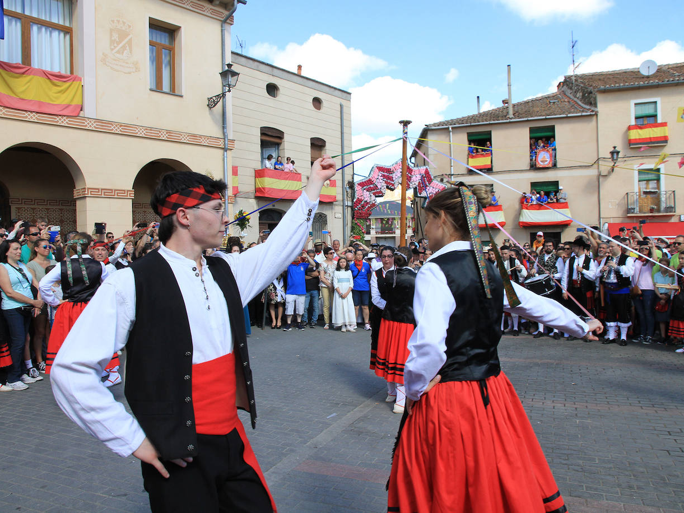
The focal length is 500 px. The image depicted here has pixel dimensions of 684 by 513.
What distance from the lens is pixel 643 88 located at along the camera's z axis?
2548 centimetres

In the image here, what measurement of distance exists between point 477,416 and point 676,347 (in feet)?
28.8

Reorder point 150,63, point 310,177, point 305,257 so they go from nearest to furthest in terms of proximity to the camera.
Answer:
point 310,177 → point 305,257 → point 150,63

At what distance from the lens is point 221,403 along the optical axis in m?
2.00

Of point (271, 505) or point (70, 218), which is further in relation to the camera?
point (70, 218)

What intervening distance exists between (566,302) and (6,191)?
564 inches

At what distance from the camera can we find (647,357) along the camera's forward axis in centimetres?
839

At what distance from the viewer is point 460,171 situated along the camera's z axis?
27.7 metres

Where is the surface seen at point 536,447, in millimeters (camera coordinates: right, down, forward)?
(939, 924, 2426)

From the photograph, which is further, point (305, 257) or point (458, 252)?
point (305, 257)

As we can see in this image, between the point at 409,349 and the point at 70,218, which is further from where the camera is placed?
the point at 70,218

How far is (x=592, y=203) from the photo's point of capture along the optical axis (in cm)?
2644

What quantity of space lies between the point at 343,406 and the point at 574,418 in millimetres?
2531

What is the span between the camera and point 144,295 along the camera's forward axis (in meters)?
1.85

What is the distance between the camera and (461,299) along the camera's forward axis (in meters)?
2.36

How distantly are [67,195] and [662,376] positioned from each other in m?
15.0

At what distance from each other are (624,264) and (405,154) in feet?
17.1

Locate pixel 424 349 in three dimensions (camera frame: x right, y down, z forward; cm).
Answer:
(37, 42, 225)

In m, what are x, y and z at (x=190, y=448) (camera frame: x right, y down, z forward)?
(-0.54, 0.69, 1.82)

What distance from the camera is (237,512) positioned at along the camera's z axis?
2.02 meters

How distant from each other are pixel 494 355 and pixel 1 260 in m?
6.99

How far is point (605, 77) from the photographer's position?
29259 millimetres

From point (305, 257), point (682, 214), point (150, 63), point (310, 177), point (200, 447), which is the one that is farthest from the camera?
point (682, 214)
